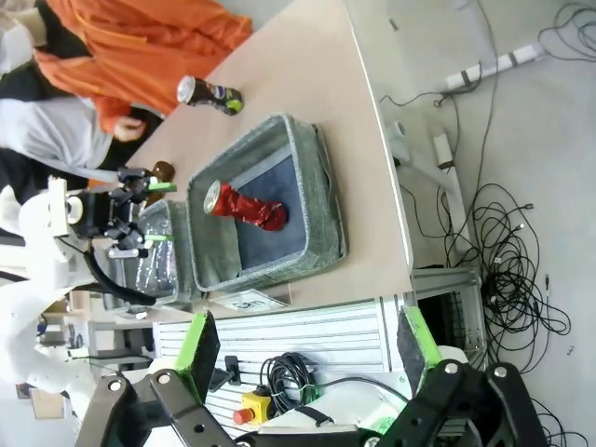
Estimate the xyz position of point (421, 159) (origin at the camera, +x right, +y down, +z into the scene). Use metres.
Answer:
(0.446, -0.259, 1.155)

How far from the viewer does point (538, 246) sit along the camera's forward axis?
1049mm

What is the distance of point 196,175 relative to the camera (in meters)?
0.607

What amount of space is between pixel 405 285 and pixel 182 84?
0.547 m

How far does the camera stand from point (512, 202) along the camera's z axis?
1.131 metres

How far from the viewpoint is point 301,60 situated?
0.565 m

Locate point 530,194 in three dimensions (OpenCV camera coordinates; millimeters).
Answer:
(892, -141, 1080)

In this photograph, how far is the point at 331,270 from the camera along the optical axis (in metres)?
0.495

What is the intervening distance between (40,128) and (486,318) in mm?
1890

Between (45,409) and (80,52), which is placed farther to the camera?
(45,409)

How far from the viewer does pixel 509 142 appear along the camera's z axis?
1137 millimetres

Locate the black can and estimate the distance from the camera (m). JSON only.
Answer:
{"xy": [209, 94], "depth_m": 0.612}

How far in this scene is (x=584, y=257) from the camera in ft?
3.005

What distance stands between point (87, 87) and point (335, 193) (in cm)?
84.2

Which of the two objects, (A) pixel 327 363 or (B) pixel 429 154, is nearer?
(A) pixel 327 363

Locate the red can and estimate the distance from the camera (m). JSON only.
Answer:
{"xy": [244, 206], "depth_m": 0.507}

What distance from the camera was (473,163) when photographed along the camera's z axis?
1.249m

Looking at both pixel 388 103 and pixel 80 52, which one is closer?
pixel 80 52

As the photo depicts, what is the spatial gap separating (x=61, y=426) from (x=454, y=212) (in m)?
4.170
